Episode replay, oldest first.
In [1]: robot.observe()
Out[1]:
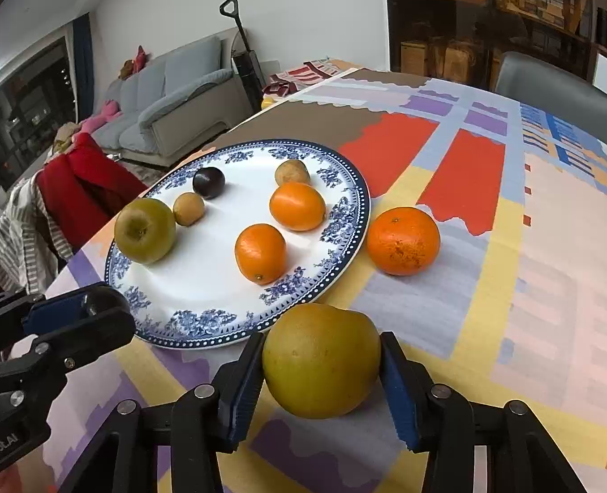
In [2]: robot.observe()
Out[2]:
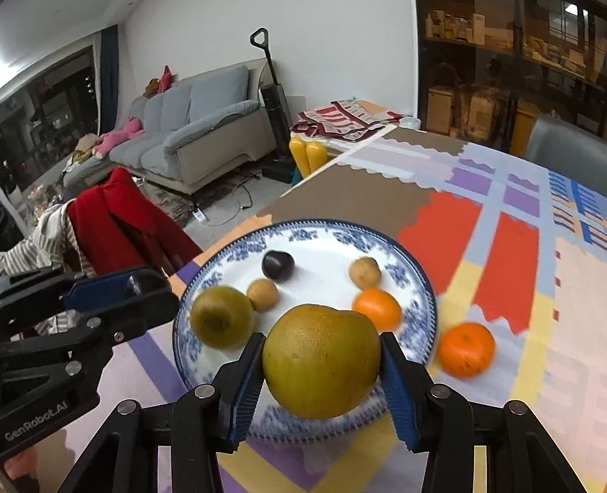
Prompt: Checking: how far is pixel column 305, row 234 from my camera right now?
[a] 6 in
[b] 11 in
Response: b

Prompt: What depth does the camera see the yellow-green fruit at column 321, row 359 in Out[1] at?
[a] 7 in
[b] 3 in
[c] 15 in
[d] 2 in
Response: b

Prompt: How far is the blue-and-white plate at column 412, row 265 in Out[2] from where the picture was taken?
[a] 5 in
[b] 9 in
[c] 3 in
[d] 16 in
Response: b

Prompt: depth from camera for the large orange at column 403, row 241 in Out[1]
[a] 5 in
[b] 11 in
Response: a

